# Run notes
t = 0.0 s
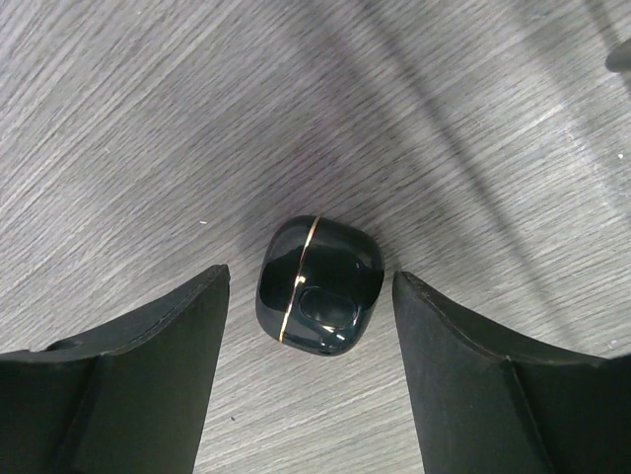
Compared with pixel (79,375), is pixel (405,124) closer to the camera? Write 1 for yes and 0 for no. 0
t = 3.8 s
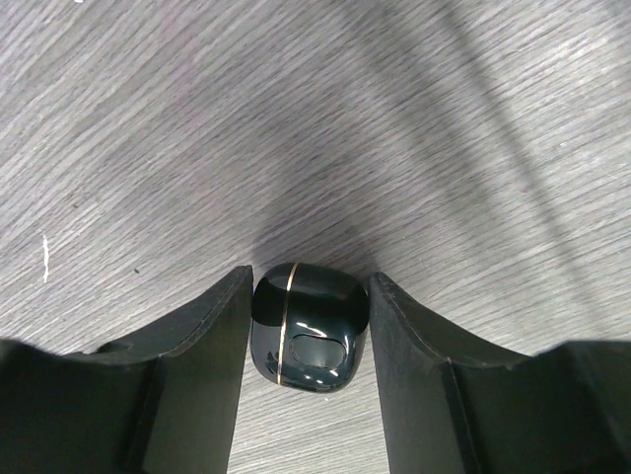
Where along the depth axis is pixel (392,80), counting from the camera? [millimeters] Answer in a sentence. Its depth is about 122 mm.
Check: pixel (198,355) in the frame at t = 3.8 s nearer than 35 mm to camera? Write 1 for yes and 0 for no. 0
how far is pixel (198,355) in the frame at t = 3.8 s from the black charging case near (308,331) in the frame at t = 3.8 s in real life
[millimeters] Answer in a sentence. They're about 56 mm apart.
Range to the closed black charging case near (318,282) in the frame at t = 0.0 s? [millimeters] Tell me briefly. Roughly 136 mm from the viewpoint.
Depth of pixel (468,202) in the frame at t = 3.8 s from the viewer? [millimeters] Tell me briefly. About 132 mm.
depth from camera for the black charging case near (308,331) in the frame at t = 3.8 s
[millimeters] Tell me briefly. Roughly 134 mm from the viewpoint.
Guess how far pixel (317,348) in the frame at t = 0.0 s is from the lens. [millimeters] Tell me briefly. About 146 mm.
